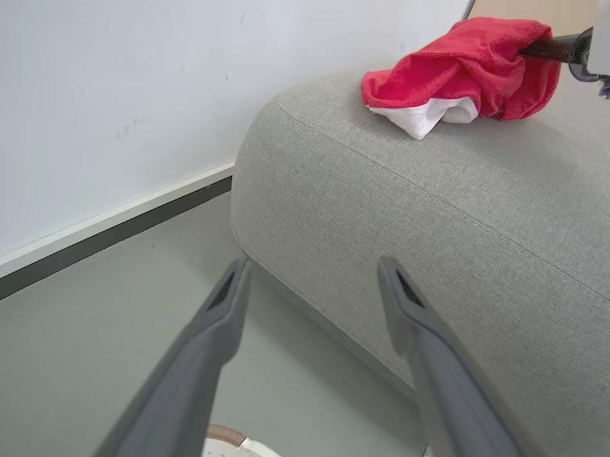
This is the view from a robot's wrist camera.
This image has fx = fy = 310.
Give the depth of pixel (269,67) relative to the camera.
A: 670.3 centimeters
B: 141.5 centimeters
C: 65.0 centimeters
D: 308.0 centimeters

C

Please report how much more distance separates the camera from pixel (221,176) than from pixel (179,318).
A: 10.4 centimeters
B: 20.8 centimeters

B

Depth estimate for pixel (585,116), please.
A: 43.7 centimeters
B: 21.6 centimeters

A

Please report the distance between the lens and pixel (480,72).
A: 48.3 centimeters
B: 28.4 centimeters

B

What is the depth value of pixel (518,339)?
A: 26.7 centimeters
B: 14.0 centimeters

A

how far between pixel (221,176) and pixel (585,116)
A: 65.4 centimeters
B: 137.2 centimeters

A

